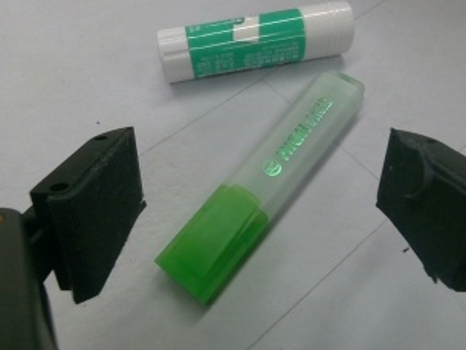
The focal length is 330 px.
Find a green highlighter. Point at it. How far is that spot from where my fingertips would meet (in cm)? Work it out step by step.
Where the fingertips would meet: pixel (252, 165), depth: about 10.8 cm
Green highlighter: pixel (205, 252), depth: about 11.7 cm
Ahead = object depth - fingertip depth = 11.7 - 10.8 = 0.9 cm
Right of the fingertips: about -1.6 cm
Down from the fingertips: about 3.0 cm
Straight-line distance = sqrt(ahead^2 + right^2 + down^2) = sqrt(0.9^2 + (-1.6)^2 + 3.0^2) = 3.5 cm
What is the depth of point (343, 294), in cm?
12.3
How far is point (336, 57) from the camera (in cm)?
17.9
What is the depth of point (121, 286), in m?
0.127
